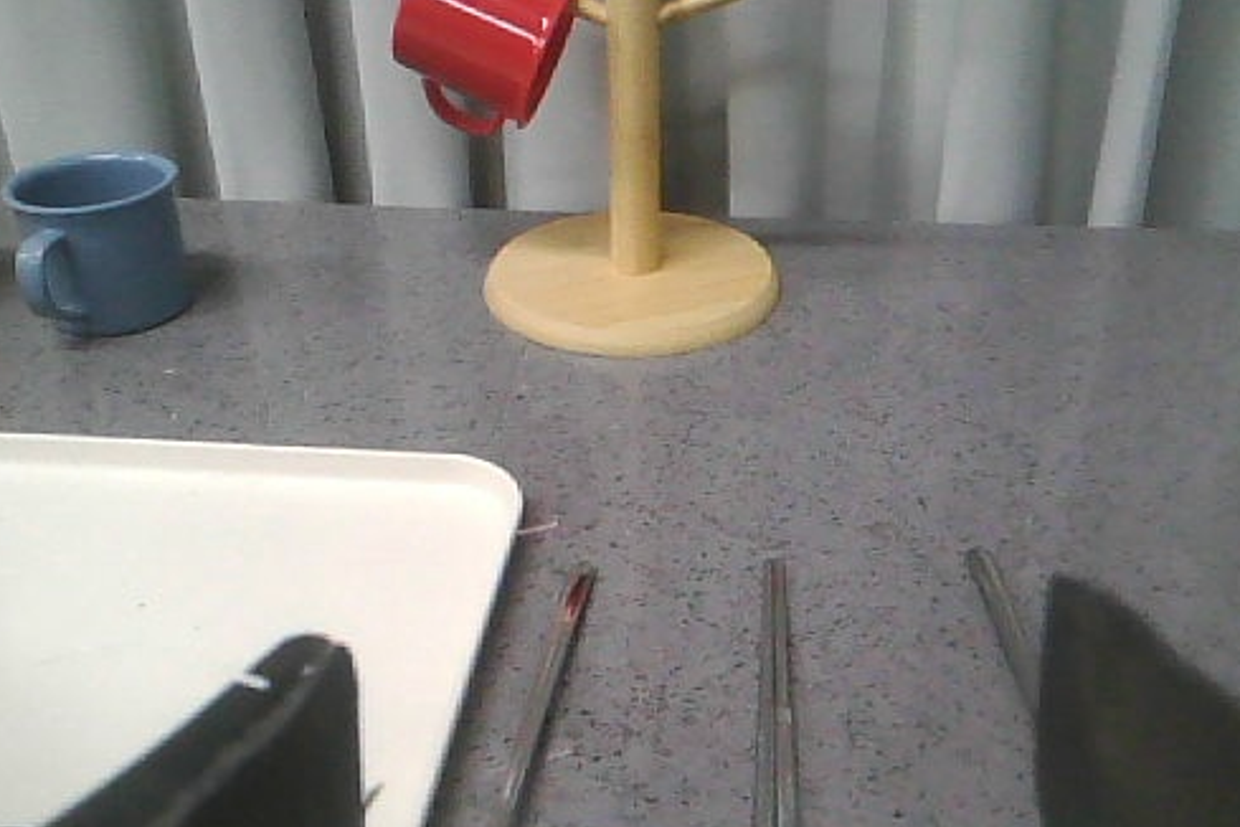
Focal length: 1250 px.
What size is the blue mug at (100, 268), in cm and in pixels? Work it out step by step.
Actual size ≈ 9.1 cm
Edges: (86, 153), (109, 334)
Size in the image = √((109 - 86)² + (334 - 153)²) = 182 px
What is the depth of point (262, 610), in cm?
42.1
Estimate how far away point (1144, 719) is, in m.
0.093
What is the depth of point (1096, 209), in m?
0.708
